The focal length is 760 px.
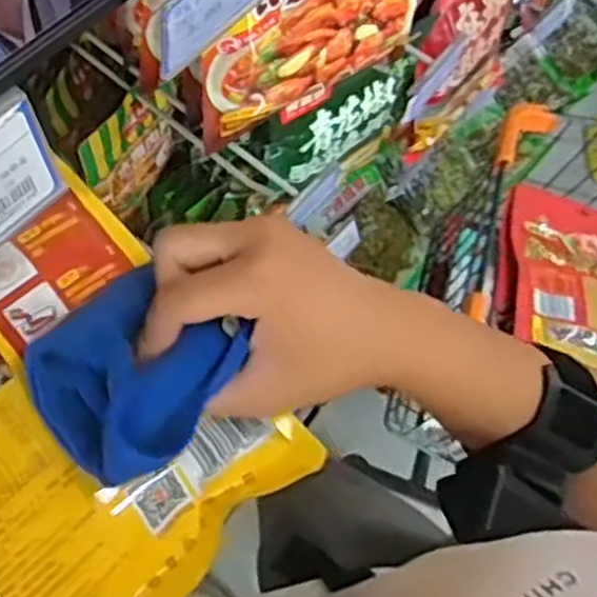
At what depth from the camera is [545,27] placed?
49.97 inches

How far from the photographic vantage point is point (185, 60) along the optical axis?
0.255 metres

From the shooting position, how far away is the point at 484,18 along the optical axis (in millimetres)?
866

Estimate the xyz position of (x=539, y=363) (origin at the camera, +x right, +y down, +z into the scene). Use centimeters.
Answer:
(10.5, 2.5, 38.5)

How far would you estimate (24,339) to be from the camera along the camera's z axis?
0.344 metres

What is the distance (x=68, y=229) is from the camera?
1.243ft

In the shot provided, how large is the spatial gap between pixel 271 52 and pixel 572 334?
0.545 metres

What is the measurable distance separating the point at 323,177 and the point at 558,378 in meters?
0.289

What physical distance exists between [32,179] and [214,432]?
0.586 ft

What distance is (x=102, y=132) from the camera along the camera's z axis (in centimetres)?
65.3

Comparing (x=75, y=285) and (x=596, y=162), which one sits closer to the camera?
(x=75, y=285)

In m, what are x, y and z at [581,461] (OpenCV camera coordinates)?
(0.121, 0.068, 0.391)

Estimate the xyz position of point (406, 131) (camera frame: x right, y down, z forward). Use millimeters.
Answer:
(127, -208, 950)

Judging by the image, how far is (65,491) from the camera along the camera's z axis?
0.330 m

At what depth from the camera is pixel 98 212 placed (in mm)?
397

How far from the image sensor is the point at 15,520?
0.326m

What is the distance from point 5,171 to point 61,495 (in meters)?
0.171

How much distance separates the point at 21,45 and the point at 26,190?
1.72 inches

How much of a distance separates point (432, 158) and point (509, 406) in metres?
1.079
